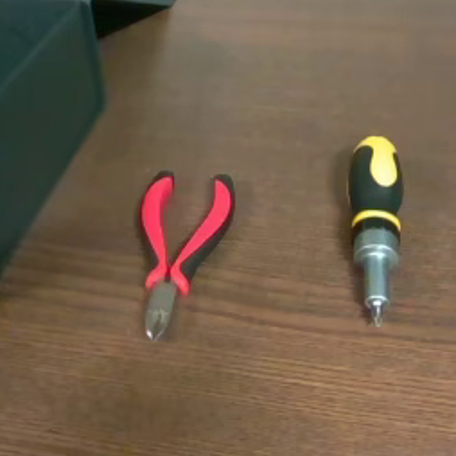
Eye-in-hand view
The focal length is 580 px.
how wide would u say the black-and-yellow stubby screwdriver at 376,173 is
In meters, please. 0.024 meters
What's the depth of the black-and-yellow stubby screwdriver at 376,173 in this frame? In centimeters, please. 31.7 centimeters
